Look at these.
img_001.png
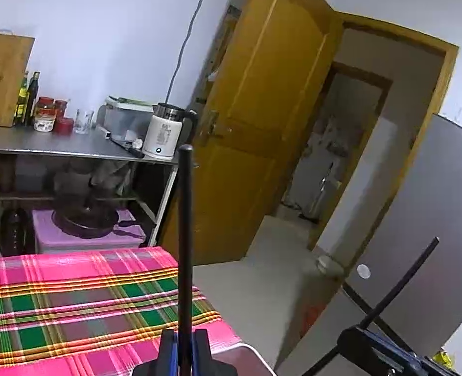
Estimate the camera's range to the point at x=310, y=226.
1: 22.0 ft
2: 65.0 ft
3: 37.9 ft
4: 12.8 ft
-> 4
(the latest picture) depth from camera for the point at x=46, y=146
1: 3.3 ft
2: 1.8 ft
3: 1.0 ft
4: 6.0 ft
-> 1
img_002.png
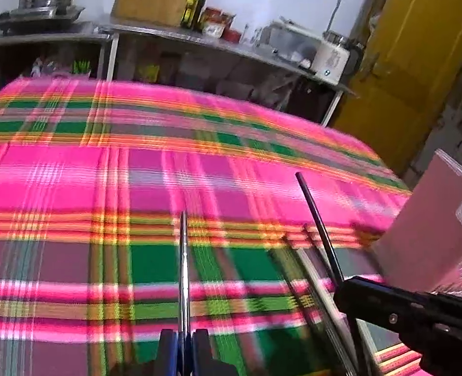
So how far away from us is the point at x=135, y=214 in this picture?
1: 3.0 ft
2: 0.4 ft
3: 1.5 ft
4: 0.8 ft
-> 4
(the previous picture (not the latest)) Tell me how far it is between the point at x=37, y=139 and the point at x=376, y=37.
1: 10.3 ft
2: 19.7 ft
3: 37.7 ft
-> 1
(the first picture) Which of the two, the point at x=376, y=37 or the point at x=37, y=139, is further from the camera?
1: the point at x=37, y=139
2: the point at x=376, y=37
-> 2
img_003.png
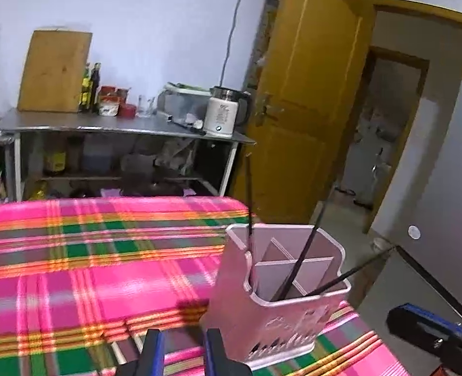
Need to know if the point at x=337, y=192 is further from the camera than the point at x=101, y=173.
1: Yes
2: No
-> 1
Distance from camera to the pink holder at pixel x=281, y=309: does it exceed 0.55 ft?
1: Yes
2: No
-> 1
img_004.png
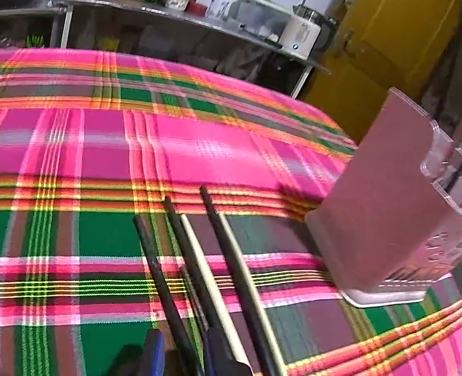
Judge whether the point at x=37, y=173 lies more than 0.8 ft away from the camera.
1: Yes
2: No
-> 2
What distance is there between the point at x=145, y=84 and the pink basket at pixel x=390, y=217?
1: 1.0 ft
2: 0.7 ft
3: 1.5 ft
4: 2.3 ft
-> 1
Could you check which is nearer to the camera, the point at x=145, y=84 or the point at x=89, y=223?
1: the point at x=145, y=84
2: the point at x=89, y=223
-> 2
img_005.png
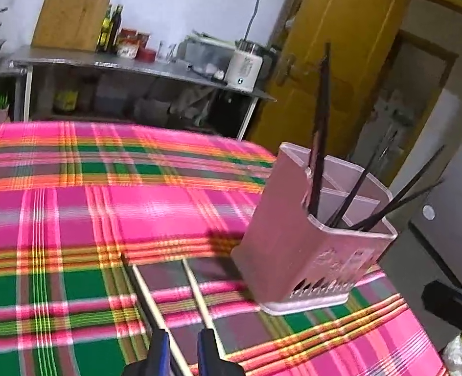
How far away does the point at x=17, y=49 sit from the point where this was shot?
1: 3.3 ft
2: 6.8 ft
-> 1
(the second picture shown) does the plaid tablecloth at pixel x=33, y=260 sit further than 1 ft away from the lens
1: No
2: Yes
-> 1
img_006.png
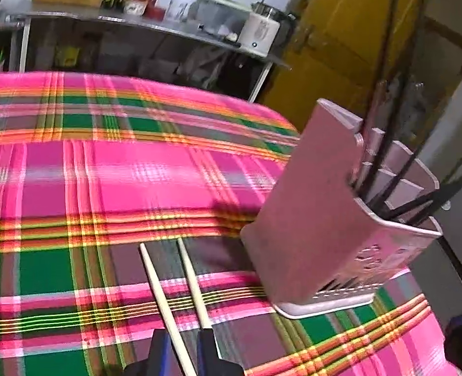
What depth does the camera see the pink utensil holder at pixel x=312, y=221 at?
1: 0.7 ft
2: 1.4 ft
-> 1
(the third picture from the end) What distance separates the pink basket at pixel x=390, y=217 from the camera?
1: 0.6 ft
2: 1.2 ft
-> 1
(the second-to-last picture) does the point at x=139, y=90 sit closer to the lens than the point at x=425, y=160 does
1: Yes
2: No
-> 1
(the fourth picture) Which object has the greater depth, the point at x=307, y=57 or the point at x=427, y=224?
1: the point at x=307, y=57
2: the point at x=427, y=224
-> 1
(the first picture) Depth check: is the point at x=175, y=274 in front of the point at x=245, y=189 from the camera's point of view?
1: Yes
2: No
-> 1
